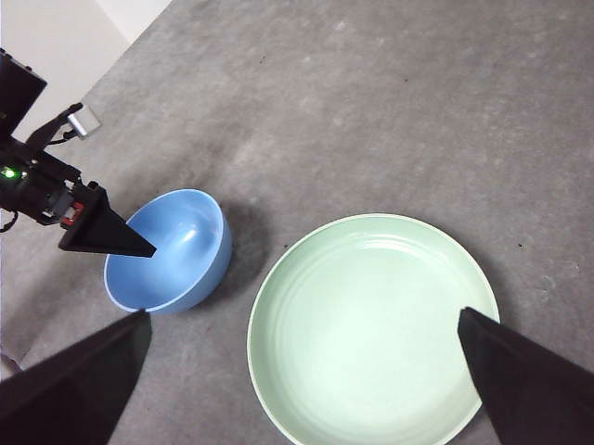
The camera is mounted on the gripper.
**Question:** How far does the camera sit from the point at (197, 363)?
**Answer:** approximately 390 mm

**Question:** Range to the point at (107, 270)?
**Answer:** approximately 413 mm

**Question:** Is it the point at (371, 332) or the point at (50, 243) that's closer to the camera?
**Answer:** the point at (371, 332)

**Question:** Is the point at (420, 400) set back farther from the camera than the point at (135, 374)? True or false?
**Answer:** true

**Question:** Report the depth value at the point at (432, 308).
**Answer:** approximately 335 mm

